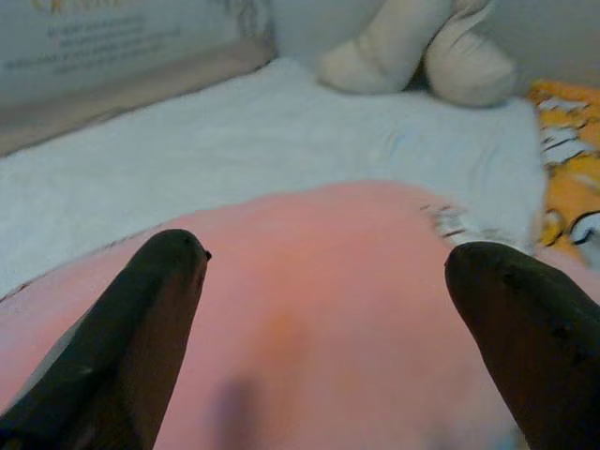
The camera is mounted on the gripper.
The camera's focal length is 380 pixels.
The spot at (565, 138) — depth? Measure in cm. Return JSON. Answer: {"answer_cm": 69.4}
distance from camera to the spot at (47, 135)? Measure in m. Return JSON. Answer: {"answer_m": 0.684}
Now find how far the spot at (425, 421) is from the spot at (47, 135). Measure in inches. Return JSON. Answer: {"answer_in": 30.3}
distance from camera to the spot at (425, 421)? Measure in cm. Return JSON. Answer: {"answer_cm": 15.7}
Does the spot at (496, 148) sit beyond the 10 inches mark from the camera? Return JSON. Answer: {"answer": true}
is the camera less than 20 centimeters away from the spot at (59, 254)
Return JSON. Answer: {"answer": false}
